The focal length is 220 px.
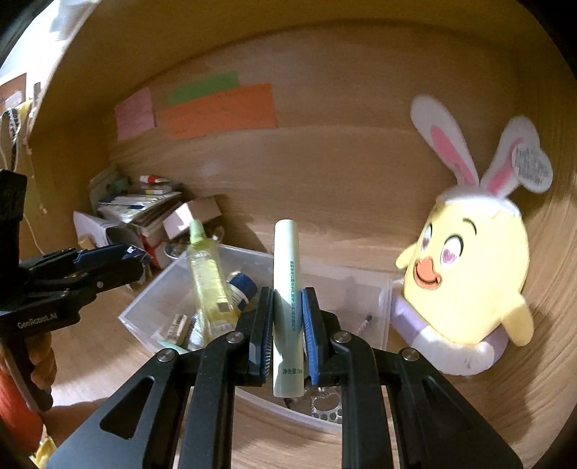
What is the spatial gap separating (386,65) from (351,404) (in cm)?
28.7

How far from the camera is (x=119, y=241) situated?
28.9 cm

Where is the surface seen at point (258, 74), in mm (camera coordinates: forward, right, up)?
(228, -35, 214)

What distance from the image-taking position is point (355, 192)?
0.277 meters

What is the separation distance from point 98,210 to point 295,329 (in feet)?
1.494

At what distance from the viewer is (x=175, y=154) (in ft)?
1.119

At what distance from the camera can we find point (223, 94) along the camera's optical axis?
0.843 feet

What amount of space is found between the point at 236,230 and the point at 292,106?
0.747 ft

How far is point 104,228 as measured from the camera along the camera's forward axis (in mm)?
256

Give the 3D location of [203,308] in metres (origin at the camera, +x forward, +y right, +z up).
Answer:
(0.216, -0.086, -0.073)

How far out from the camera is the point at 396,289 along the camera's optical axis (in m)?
0.208

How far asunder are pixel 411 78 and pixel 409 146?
0.085m

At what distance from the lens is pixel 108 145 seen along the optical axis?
38.6 centimetres

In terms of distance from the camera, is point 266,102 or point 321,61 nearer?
point 321,61

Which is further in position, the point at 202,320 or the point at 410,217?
the point at 410,217

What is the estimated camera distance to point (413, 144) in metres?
0.214

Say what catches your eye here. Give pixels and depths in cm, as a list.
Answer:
- pale green tube (286, 289): 11.6 cm
